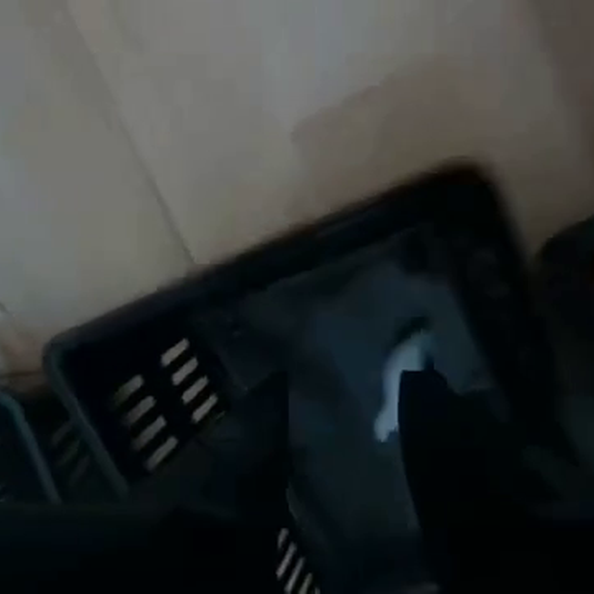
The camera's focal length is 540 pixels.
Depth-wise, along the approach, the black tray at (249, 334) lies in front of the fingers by 6.0 centimeters.
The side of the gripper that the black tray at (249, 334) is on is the left.
